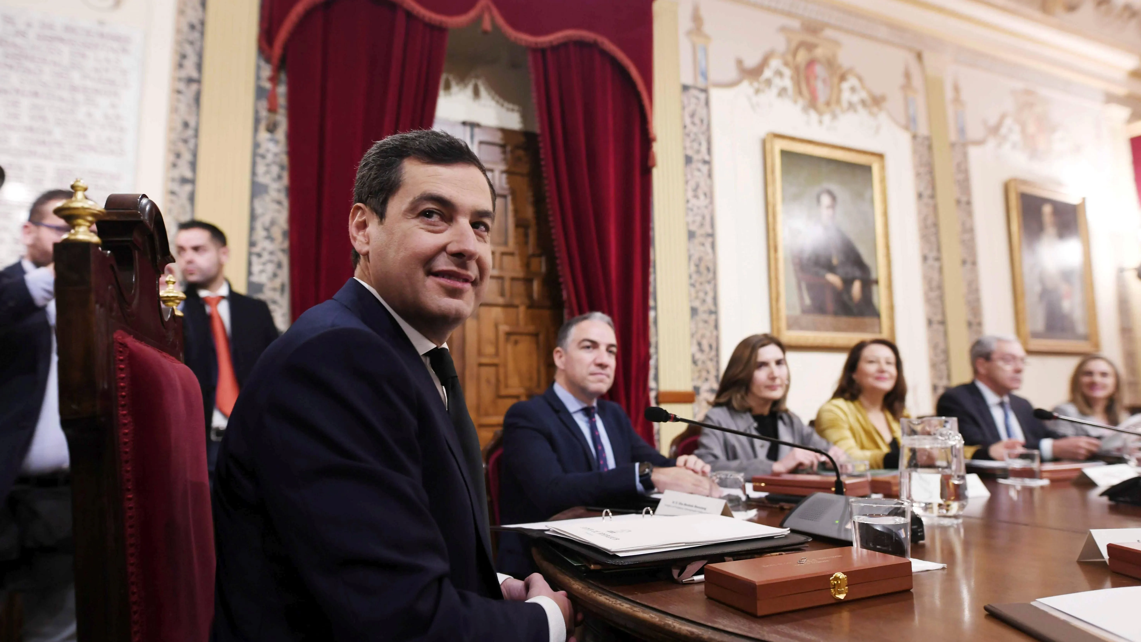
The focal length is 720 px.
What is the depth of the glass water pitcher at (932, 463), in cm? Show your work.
Endpoints: (936, 416), (941, 523)
Physical size ≈ 24.8 cm
Size in the image = √((941 − 936)² + (523 − 416)²) = 107 px
Distance from the camera = focal length × physical size / size in the image = 720 × 24.8 / 107 = 166.9 cm
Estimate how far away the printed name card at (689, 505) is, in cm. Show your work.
Endpoints: (656, 509), (731, 510)
Physical size ≈ 16.2 cm
Size in the image = √((731 − 656)² + (510 − 509)²) = 75 px
Distance from the camera = focal length × physical size / size in the image = 720 × 16.2 / 75 = 155.5 cm
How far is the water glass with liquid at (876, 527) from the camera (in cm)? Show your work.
Endpoints: (852, 526), (910, 526)
Physical size ≈ 9.4 cm
Size in the image = 910 − 852 = 58 px
Distance from the camera = focal length × physical size / size in the image = 720 × 9.4 / 58 = 116.7 cm
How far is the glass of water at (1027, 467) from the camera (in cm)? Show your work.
Endpoints: (998, 480), (1049, 480)
Physical size ≈ 17.9 cm
Size in the image = 1049 − 998 = 51 px
Distance from the camera = focal length × physical size / size in the image = 720 × 17.9 / 51 = 252.7 cm
